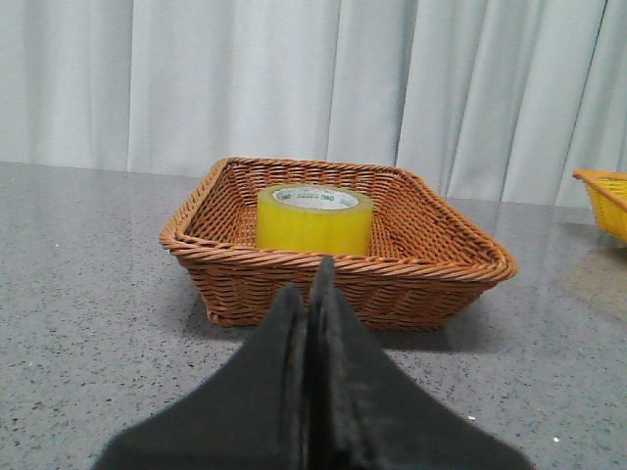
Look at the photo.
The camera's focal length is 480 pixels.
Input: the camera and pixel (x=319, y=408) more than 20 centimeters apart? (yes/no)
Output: no
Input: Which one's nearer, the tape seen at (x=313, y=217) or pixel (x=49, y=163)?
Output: the tape seen at (x=313, y=217)
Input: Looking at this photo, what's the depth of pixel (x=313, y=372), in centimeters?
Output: 9.9 centimeters
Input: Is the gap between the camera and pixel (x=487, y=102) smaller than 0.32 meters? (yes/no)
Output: no
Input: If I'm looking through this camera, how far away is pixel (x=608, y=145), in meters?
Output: 0.811 meters
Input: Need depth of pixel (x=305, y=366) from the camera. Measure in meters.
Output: 0.099 meters
